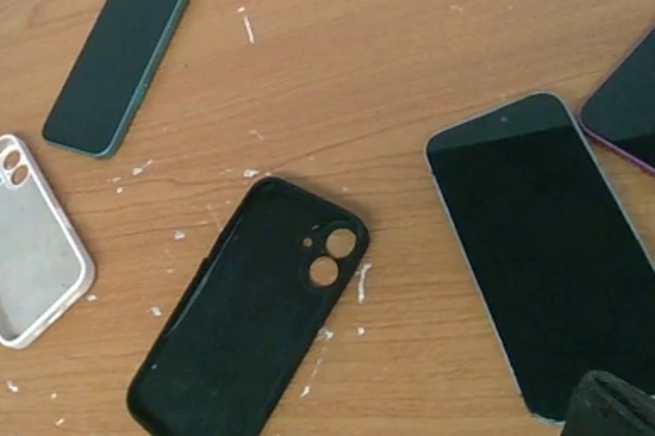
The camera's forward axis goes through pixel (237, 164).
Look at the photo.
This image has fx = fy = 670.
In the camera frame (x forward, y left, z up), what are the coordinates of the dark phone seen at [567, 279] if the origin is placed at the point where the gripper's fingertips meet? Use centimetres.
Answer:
19.5, -14.4, -1.8
